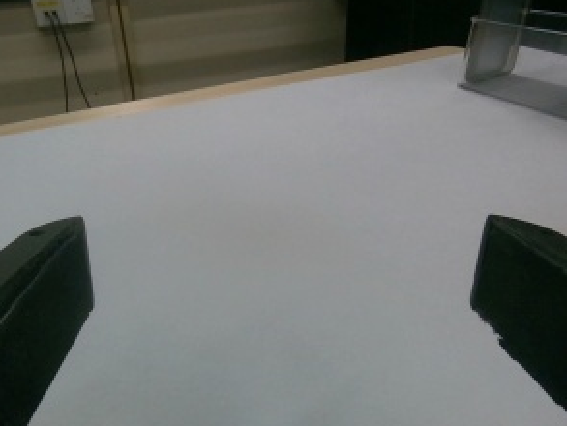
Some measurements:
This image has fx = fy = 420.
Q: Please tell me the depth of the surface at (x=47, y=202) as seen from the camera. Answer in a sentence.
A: I'd estimate 0.28 meters.
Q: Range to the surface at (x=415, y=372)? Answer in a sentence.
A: It's 0.18 meters away.
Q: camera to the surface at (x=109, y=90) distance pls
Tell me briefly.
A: 1.42 meters or so.
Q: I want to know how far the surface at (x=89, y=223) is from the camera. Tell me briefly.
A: Around 0.26 meters.
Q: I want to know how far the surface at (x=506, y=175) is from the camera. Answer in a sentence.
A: It's about 0.33 meters away.
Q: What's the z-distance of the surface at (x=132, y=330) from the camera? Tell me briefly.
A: 0.19 meters from the camera.
